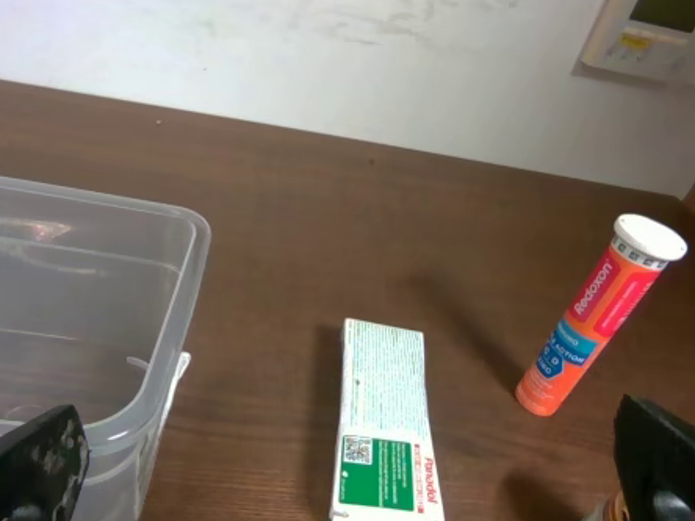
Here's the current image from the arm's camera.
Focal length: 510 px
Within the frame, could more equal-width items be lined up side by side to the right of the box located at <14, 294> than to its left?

Yes

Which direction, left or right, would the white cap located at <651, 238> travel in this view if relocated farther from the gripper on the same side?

Right

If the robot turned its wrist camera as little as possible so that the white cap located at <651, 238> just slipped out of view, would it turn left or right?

Left

